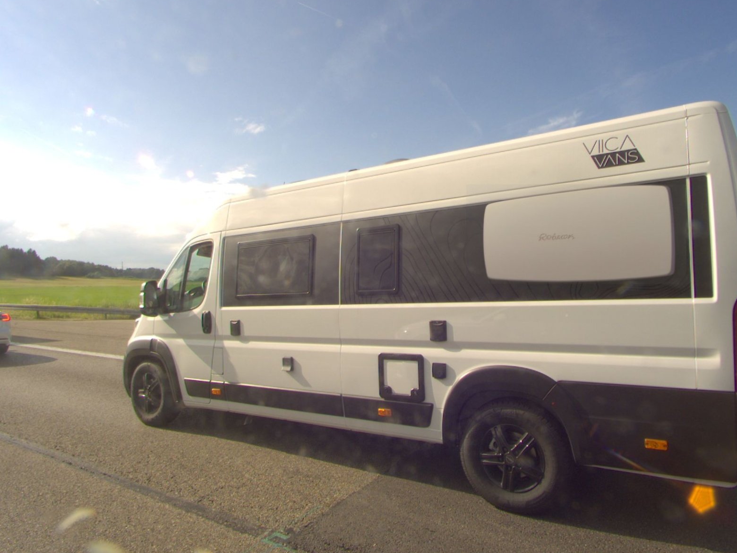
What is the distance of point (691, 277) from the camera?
2.54m

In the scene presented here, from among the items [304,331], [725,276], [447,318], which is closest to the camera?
[725,276]

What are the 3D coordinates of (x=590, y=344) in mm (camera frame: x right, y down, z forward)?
(1349, 398, 2805)

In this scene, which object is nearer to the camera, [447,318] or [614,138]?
[614,138]

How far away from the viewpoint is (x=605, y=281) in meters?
2.80

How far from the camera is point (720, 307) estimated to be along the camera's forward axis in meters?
2.51

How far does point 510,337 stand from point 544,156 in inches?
46.2

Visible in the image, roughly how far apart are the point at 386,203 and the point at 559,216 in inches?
51.2

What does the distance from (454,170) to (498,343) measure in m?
1.25

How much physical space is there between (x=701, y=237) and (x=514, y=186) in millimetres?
1103

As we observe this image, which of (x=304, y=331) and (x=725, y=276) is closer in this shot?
(x=725, y=276)

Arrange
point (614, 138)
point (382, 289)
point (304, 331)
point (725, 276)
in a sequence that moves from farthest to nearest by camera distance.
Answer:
point (304, 331) → point (382, 289) → point (614, 138) → point (725, 276)

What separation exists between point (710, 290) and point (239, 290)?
12.0 ft

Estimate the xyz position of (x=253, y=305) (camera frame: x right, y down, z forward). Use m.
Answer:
(-1.09, 0.26, 4.38)

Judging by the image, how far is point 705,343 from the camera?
251cm

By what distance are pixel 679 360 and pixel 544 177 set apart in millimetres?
1323

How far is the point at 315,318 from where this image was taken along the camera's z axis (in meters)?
3.93

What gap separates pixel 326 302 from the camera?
3.89 meters

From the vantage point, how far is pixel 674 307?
2612mm

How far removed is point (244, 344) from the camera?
14.4 ft

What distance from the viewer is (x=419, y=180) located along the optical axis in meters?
3.54

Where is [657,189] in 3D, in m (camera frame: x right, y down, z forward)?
(1.67, -0.49, 2.69)

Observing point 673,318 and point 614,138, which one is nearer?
point 673,318
